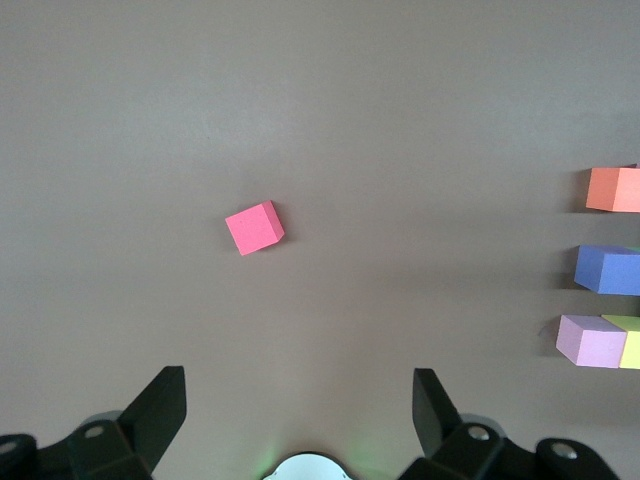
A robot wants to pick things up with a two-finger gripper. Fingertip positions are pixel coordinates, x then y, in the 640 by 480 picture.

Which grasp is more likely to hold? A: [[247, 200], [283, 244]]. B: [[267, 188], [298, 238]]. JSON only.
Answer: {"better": "A", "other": "slips"}

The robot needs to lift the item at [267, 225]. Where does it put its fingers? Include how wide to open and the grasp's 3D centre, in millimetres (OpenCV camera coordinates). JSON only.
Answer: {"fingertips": [[238, 206], [273, 246]], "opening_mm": 80, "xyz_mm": [-102, -26, 594]}

